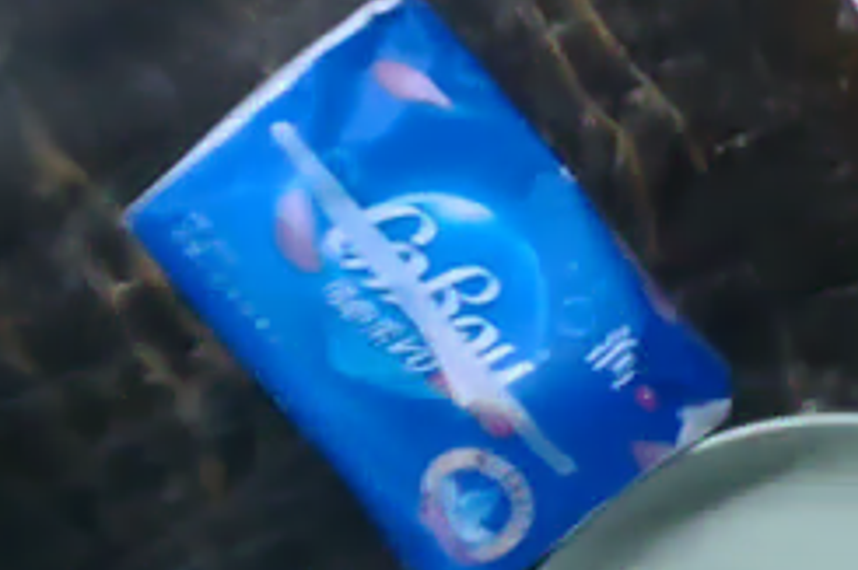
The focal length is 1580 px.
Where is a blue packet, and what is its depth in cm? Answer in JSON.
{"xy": [376, 236], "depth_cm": 40.6}
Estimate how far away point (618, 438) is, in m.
0.41
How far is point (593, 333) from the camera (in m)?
0.41
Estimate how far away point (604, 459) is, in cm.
41.0
